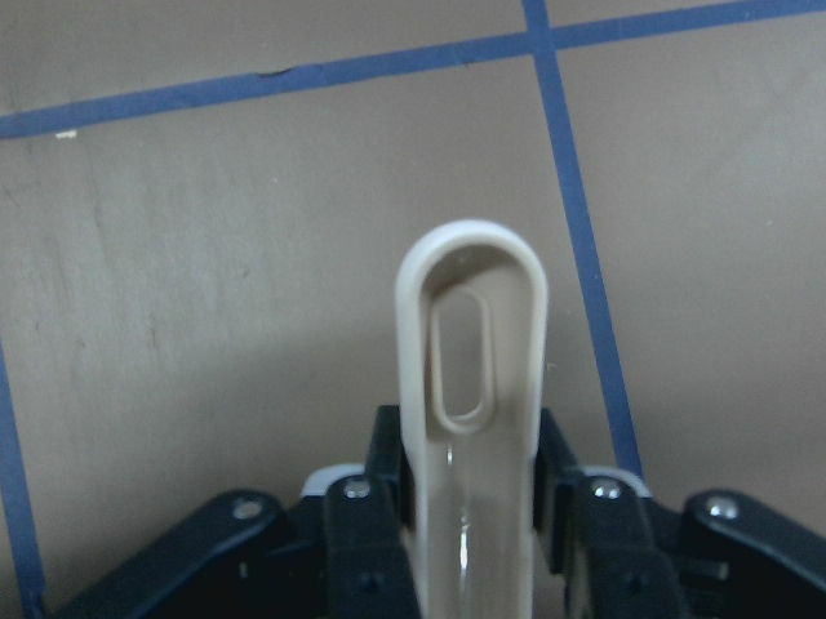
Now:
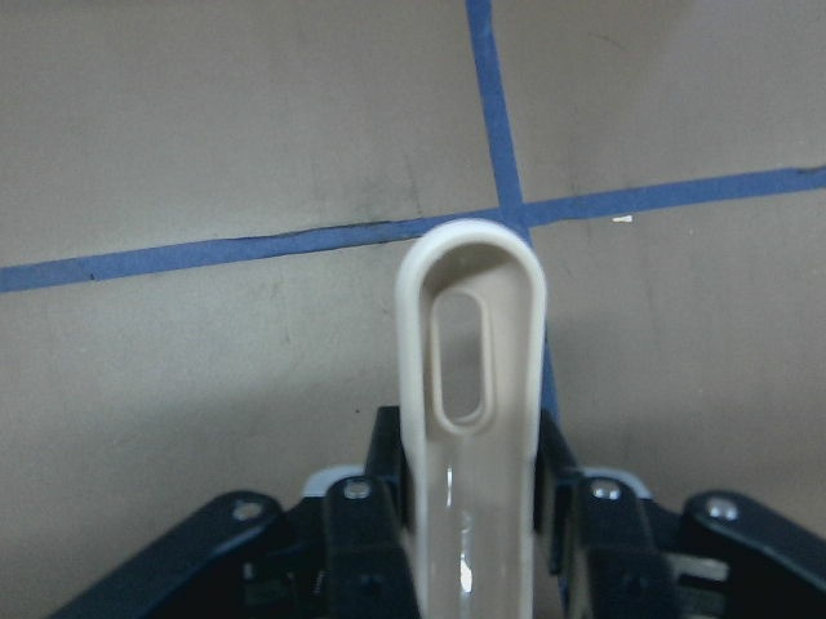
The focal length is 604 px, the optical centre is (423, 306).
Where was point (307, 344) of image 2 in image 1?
out of view
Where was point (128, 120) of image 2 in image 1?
out of view
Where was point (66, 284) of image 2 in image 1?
out of view
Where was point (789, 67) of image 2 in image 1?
out of view
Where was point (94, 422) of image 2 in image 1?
out of view
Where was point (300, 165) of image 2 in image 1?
out of view
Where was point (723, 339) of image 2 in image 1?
[178, 249]
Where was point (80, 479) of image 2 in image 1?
out of view
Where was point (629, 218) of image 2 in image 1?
[77, 135]
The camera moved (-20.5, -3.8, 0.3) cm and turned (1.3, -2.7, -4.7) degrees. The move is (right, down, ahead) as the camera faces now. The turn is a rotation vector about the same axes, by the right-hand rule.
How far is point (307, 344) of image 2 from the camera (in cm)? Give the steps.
In image 1: out of view, so can't triangulate
Depth by eye: about 23.9 cm
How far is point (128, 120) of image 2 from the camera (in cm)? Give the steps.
In image 1: out of view, so can't triangulate
Depth by eye: about 24.5 cm
